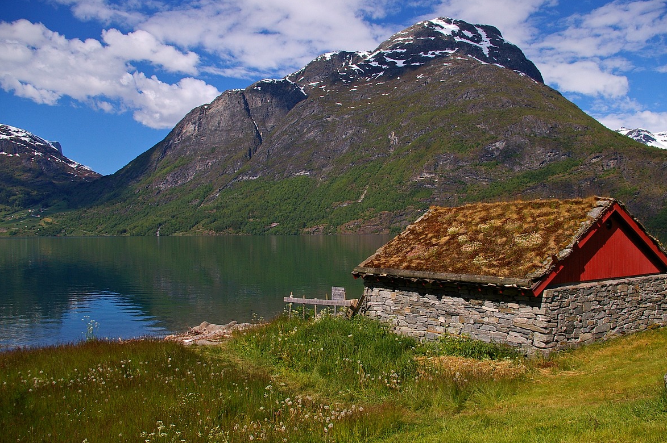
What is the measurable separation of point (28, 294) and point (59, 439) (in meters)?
53.0

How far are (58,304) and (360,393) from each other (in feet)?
147

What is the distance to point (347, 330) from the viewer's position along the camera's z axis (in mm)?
14283

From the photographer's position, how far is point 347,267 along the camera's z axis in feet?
229

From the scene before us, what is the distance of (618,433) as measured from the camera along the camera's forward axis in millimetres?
6390

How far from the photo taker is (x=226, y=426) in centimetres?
799

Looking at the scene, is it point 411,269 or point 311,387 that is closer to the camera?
point 311,387

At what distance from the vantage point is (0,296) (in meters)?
50.1

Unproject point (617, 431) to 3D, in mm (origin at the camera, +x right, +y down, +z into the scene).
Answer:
(4029, 2980, 6471)

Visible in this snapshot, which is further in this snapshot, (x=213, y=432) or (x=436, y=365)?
(x=436, y=365)

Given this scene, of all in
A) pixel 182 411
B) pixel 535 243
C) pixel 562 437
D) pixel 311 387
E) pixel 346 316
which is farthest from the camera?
pixel 346 316

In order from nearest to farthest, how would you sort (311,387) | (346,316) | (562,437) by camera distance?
(562,437)
(311,387)
(346,316)

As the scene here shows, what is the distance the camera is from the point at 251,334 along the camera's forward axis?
16.1 m

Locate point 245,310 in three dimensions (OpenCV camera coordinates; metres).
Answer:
(-7.84, 8.01, 41.76)

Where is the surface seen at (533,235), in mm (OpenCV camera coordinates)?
(6130, 435, 14081)

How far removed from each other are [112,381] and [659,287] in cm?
1617

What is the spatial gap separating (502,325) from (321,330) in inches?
215

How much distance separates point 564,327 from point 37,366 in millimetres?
13795

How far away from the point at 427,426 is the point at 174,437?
13.8 feet

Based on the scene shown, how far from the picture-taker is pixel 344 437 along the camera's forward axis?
755 centimetres

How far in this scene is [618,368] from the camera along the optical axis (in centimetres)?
1067

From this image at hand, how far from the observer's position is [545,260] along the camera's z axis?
1247cm

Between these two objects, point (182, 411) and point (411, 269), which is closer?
point (182, 411)
